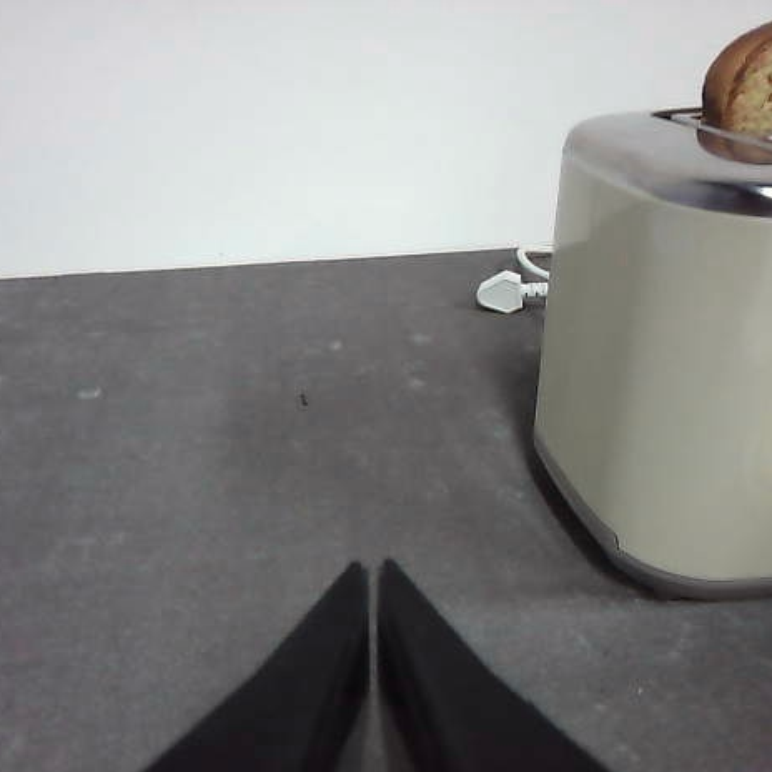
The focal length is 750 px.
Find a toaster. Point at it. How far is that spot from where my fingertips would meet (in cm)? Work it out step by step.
Where the fingertips would meet: pixel (379, 581), depth ≈ 12.3 cm
Toaster: pixel (714, 411), depth ≈ 27.6 cm
Forward = object depth - fingertip depth = 27.6 - 12.3 = 15.3 cm
Right of the fingertips ≈ 12.3 cm
Down from the fingertips ≈ -2.5 cm
Total distance = sqrt(forward^2 + right^2 + down^2) = sqrt(15.3^2 + 12.3^2 + (-2.5)^2) = 19.8 cm
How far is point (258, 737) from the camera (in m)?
0.074
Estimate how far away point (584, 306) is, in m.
0.323
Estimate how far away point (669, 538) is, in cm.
30.8
